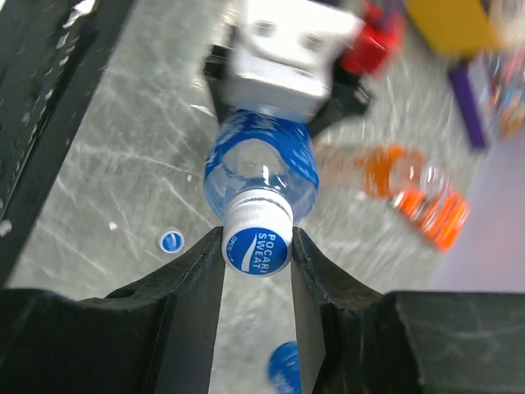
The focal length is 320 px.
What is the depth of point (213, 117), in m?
0.411
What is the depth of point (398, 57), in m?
0.529
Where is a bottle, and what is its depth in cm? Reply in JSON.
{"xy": [261, 178], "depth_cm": 16.5}
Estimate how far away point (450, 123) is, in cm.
62.0
